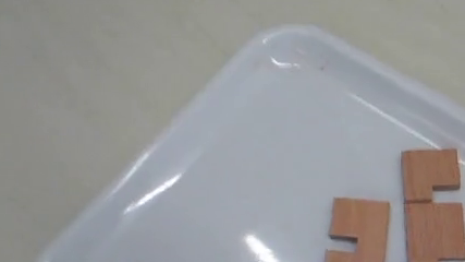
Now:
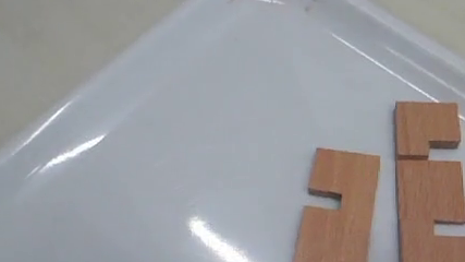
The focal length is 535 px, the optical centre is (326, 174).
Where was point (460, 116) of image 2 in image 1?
[459, 161]
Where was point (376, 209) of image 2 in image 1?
[388, 249]
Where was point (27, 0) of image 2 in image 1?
[87, 80]
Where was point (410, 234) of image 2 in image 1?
out of view
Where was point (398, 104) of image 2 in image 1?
[404, 153]
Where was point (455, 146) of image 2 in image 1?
[457, 189]
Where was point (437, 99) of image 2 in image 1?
[439, 146]
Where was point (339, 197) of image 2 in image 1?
[355, 240]
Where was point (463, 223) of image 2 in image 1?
[464, 259]
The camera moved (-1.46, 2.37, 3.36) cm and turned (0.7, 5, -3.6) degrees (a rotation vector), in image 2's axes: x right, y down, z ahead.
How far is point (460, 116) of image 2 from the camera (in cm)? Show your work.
Match in image 1: (459, 161)
Lens distortion: small
Corrected for the turn = (459, 161) rotated by (-0.7, -5, 3.6) degrees = (411, 174)
Parallax in y = 174 − 116 = 58 px
Pixels from centre = 174 − 174 = 0 px
Depth = (focal length × move down − pixels from centre × move ahead) ÷ parallax = (535 × 2.37 − 0 × 3.36) ÷ 58 = (1267.95 − 0) ÷ 58 = 1267.95 ÷ 58 = 21.9 cm
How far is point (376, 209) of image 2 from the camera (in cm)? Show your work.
Match in image 1: (388, 249)
Lens distortion: small
Corrected for the turn = (388, 249) rotated by (-0.7, -5, 3.6) degrees = (336, 257)
Parallax in y = 257 − 209 = 48 px
Pixels from centre = 257 − 174 = 83 px
Depth = (focal length × move down − pixels from centre × move ahead) ÷ parallax = (535 × 2.37 − 83 × 3.36) ÷ 48 = (1267.95 − 278.88) ÷ 48 = 989.07 ÷ 48 = 20.6 cm
